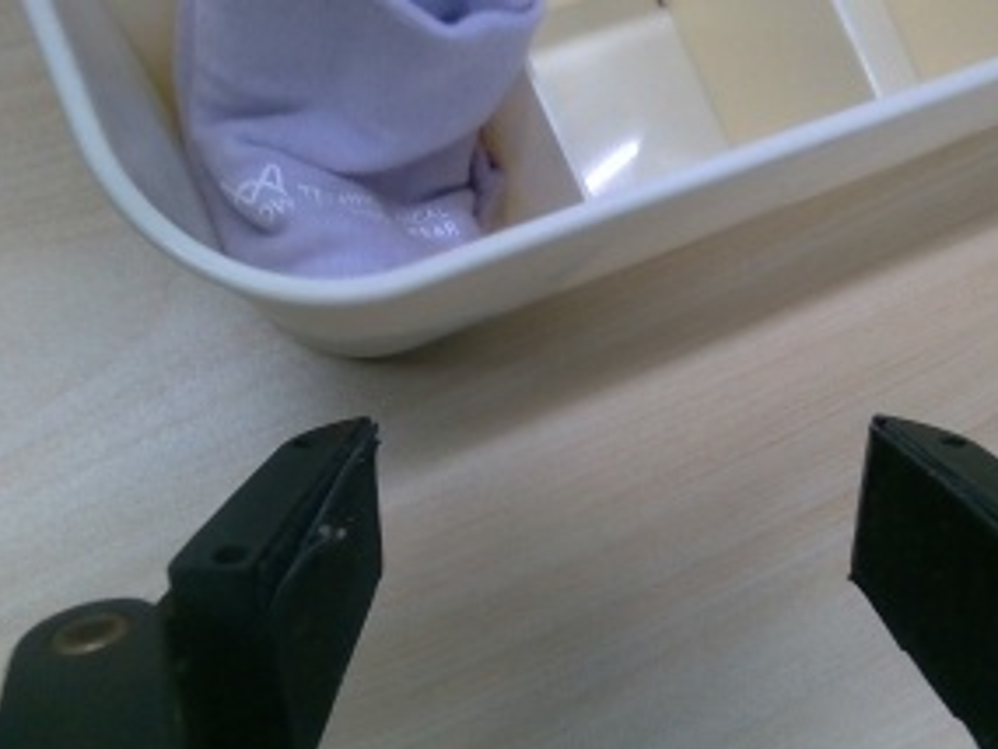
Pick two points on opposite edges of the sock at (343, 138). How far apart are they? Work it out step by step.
Actual size ≈ 5.0 cm
Opposite edges: (187, 138), (481, 138)
Size in pixels = 481 - 187 = 294 px
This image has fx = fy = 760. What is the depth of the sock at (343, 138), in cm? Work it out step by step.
Depth = focal length × actual size / size in pixels = 760 × 5.0 / 294 = 12.9 cm
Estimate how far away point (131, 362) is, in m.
0.149
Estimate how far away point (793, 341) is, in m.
0.180
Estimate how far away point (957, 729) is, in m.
0.182
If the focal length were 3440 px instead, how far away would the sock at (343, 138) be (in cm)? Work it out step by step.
Depth = focal length × actual size / size in pixels = 3440 × 5.0 / 294 = 58.5 cm
